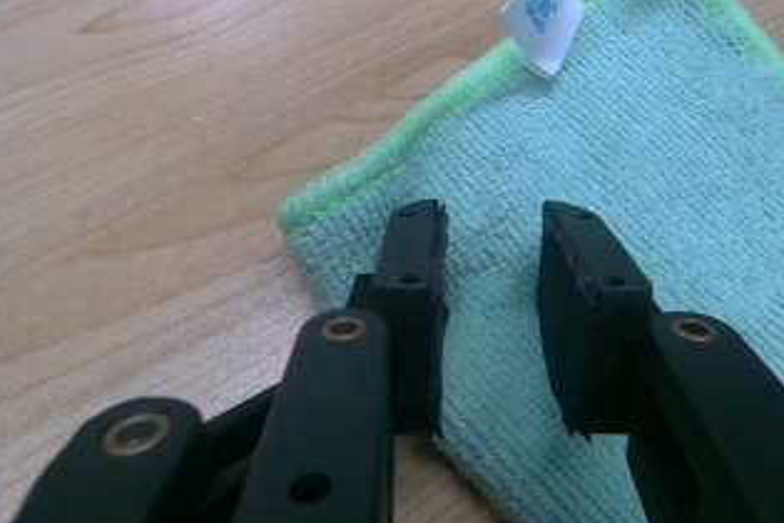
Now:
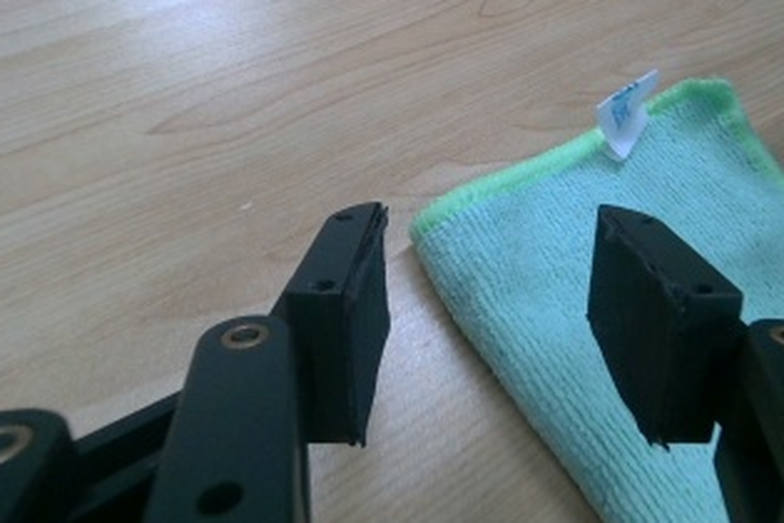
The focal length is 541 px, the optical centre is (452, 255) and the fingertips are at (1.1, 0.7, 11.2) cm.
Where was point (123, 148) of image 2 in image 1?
[48, 50]
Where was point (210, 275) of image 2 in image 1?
[155, 201]
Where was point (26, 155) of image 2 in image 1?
out of view
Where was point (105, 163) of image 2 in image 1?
[27, 69]
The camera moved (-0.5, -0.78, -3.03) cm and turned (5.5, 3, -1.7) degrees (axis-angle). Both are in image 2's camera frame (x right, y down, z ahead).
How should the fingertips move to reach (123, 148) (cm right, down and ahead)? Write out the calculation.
In image 1: (48, 50)
Lens distortion: small
Corrected for the turn = (48, 50) rotated by (-5.5, -3, 1.7) degrees = (22, 88)
Disparity in x = 22 − 123 = -101 px
Pixels from centre = 22 − 452 = -430 px
Depth = (focal length × move right − pixels from centre × move ahead) / disparity = (541 × (-0.5) − (-430) × (-3.03)) / (-101) = (-270.5 − 1302.9) / (-101) = -1573.4 / (-101) = 15.6 cm
Right of the camera = (x − centre x) × depth / focal length = (123 − 452) × 15.6 / 541 = -9.5 cm
Down from the camera = (y − centre y) × depth / focal length = (148 − 255) × 15.6 / 541 = -3.1 cm
Offset = (right, down, depth) − fingertips = (-9.5, -3.1, 15.6) − (1.1, 0.7, 11.2) = (-10.6, -3.8, 4.4) cm
Between the fingers? no
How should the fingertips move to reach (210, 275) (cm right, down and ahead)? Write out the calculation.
In image 1: (155, 201)
Lens distortion: small
Corrected for the turn = (155, 201) rotated by (-5.5, -3, 1.7) degrees = (120, 243)
Disparity in x = 120 − 210 = -90 px
Pixels from centre = 120 − 452 = -332 px
Depth = (focal length × move right − pixels from centre × move ahead) / disparity = (541 × (-0.5) − (-332) × (-3.03)) / (-90) = (-270.5 − 1005.96) / (-90) = -1276.46 / (-90) = 14.2 cm
Right of the camera = (x − centre x) × depth / focal length = (210 − 452) × 14.2 / 541 = -6.4 cm
Down from the camera = (y − centre y) × depth / focal length = (275 − 255) × 14.2 / 541 = 0.5 cm
Offset = (right, down, depth) − fingertips = (-6.4, 0.5, 14.2) − (1.1, 0.7, 11.2) = (-7.5, -0.2, 3.0) cm
Between the fingers? no
